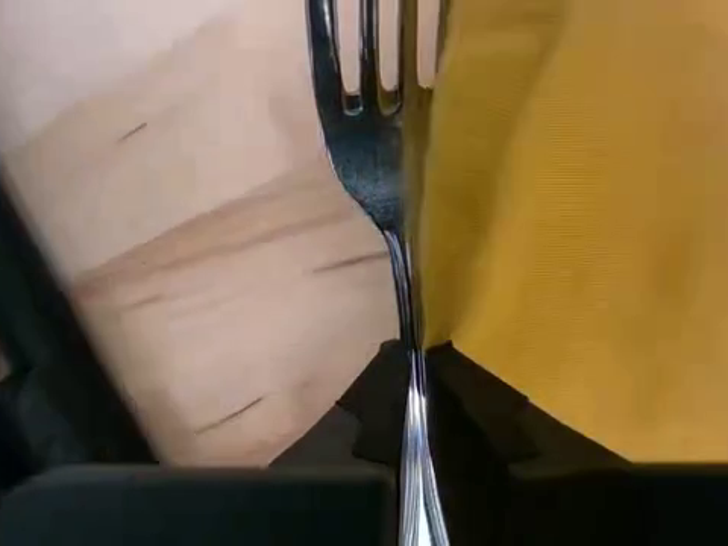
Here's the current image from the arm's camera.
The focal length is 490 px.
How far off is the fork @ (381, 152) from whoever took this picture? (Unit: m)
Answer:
0.098 meters.
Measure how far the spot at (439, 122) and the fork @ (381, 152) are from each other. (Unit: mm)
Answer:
31 millimeters.
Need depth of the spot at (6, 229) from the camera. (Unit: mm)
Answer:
157 millimeters.
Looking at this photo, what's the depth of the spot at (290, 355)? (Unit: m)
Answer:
0.154 meters.
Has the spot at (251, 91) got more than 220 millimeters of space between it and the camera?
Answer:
No.
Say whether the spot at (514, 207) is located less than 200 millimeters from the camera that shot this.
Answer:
Yes.
